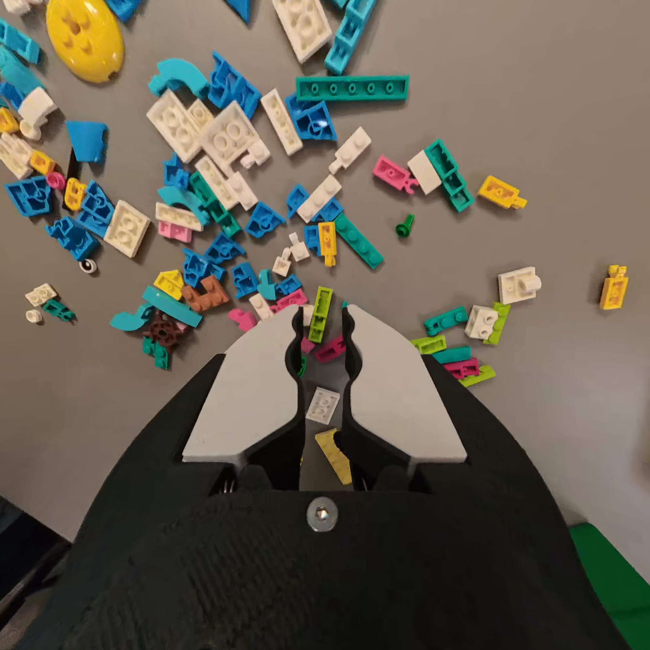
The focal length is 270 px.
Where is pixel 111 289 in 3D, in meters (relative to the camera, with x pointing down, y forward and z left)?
(-0.021, 0.163, 0.128)

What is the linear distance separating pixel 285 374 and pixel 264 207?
0.093 meters

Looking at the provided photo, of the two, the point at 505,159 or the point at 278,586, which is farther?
the point at 505,159

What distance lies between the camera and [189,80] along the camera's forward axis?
11.7cm

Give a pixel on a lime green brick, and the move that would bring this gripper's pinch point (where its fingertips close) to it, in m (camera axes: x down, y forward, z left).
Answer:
(321,314), offset (0.004, 0.010, 0.002)

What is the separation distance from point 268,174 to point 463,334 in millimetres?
136

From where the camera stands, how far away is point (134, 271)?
15.8cm

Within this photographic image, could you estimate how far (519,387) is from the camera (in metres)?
0.168

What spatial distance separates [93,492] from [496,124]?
0.373 m

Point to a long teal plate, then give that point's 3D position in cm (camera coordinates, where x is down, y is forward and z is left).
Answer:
[351,88], at (-10.2, 11.7, -1.2)

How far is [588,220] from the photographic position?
13.2cm

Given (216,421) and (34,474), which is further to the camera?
(34,474)

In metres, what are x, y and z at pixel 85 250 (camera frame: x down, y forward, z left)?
(-0.041, 0.149, 0.131)

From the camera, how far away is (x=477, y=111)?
0.120 metres

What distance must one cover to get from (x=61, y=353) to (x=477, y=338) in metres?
0.266

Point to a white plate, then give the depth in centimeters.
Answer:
(323, 404), 17.7 centimeters

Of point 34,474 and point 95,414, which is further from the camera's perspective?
point 34,474

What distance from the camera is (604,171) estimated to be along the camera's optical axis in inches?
4.91

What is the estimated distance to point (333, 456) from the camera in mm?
193

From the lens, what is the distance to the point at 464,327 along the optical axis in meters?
0.157
